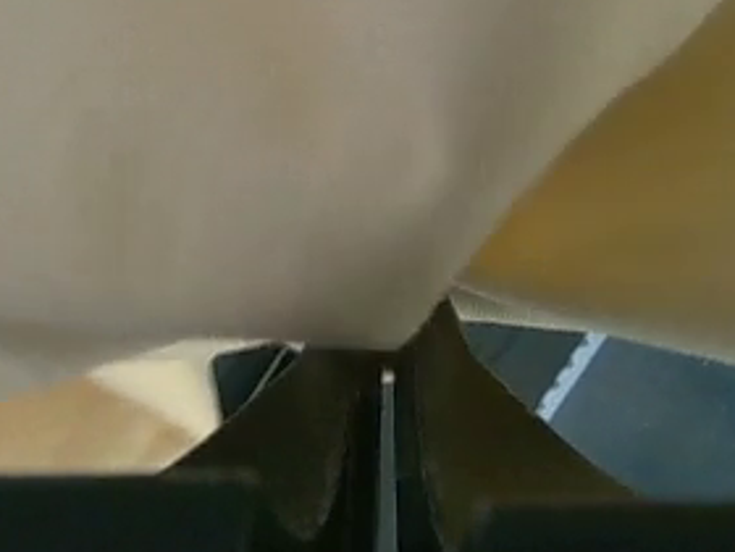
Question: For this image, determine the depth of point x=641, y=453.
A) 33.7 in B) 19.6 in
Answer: B

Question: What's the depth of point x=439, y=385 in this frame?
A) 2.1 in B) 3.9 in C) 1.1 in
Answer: B

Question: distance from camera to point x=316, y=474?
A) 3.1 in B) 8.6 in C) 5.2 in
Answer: A

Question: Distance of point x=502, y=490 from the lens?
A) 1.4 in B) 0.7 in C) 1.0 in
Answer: A

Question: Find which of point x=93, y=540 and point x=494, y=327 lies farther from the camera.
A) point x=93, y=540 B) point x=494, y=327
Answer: B

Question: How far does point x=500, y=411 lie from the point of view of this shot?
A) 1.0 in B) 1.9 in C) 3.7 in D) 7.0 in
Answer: C

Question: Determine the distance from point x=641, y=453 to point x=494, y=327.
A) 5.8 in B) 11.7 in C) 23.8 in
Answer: A

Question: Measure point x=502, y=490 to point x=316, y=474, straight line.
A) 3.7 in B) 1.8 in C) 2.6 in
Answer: B

